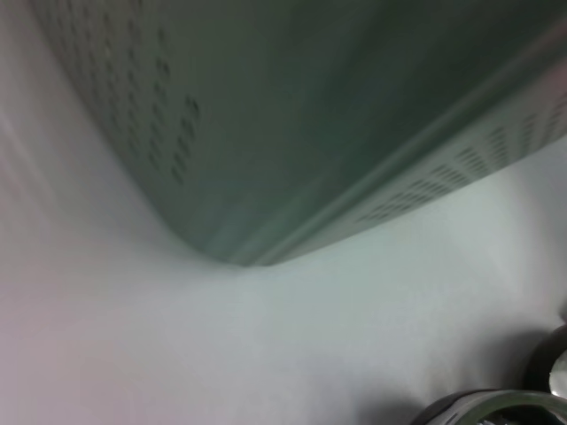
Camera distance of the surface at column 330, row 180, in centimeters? 11.8 centimetres
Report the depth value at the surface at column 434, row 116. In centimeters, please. 9.2 centimetres
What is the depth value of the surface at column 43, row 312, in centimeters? 18.9 centimetres
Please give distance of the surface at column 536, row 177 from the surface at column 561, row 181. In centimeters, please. 1.6 centimetres
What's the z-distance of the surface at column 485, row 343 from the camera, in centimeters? 23.9 centimetres
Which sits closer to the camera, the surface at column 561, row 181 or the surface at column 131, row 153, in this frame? the surface at column 131, row 153
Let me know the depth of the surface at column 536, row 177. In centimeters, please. 27.6 centimetres
